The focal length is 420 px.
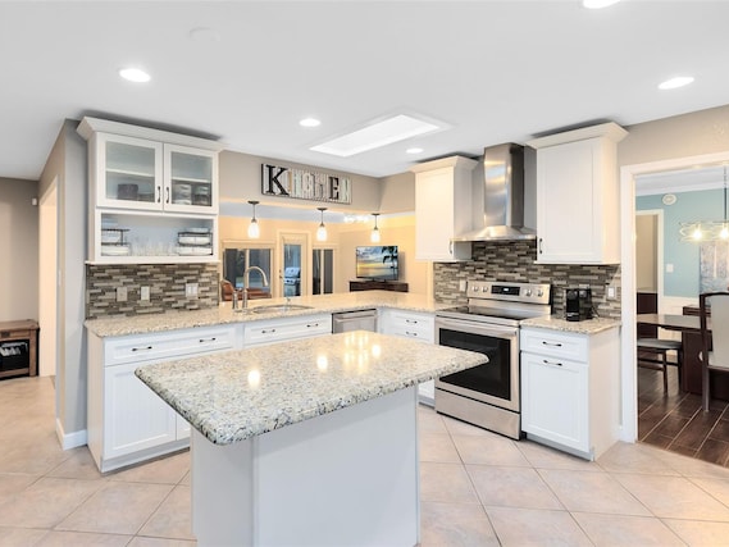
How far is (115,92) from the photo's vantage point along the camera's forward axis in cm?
242

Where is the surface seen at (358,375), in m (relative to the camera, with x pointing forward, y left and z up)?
(1.55, 0.02, -0.38)

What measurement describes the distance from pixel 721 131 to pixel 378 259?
268 inches

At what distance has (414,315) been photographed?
12.9 ft

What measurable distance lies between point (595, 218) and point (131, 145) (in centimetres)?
332

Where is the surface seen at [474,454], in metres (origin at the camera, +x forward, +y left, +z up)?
(2.95, -0.77, -1.26)

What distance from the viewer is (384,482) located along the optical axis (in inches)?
68.2

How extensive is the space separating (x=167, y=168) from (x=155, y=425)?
1.82 m

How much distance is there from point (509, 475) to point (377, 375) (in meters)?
1.66

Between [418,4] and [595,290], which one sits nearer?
[418,4]

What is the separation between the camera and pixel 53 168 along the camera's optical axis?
11.7 ft

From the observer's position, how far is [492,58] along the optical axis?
6.81 ft

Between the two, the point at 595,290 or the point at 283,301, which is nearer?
the point at 595,290

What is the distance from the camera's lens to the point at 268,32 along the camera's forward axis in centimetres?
181

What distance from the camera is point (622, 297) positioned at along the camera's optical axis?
3.17 meters

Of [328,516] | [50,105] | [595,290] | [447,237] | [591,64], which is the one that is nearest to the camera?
[328,516]

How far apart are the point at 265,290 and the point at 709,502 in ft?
27.1

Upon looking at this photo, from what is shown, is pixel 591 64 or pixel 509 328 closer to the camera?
pixel 591 64

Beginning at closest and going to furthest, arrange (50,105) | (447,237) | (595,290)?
1. (50,105)
2. (595,290)
3. (447,237)

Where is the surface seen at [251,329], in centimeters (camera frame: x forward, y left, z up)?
(320, 87, -43)

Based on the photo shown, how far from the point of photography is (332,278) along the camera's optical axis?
10552mm

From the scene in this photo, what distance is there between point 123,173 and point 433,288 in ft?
9.97

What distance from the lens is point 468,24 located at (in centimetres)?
178
